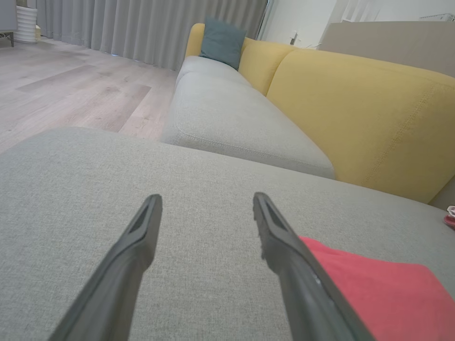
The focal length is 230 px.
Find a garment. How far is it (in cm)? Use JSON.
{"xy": [403, 303], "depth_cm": 22.1}
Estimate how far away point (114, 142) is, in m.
0.433
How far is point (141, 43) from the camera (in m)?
3.281
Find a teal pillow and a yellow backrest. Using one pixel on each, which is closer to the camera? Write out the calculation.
Teal pillow: at (223, 37), depth ≈ 247.5 cm
Yellow backrest: at (392, 117), depth ≈ 63.6 cm
Comparison: 63.6 < 247.5
Closer to the camera: yellow backrest
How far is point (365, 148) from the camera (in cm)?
70.3
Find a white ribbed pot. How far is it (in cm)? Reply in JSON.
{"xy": [26, 13], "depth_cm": 239.0}
